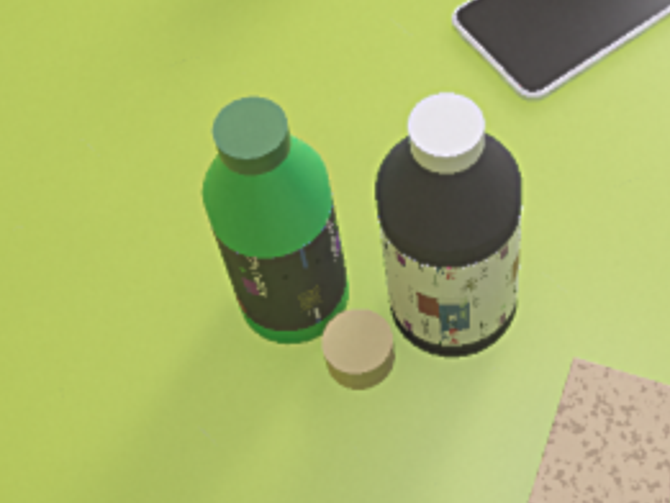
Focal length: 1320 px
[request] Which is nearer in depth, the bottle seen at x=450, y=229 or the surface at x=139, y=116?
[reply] The closer one is the bottle seen at x=450, y=229.
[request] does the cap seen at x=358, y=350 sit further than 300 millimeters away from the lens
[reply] yes
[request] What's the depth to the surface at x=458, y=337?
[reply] The camera is 627 millimeters from the surface at x=458, y=337.
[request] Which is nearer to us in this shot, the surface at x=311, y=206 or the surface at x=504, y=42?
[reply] I'd say the surface at x=311, y=206.
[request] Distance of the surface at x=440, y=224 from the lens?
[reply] It's 546 millimeters away.
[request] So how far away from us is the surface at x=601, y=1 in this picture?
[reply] The depth is 731 millimeters.
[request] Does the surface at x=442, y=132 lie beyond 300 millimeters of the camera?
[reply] yes
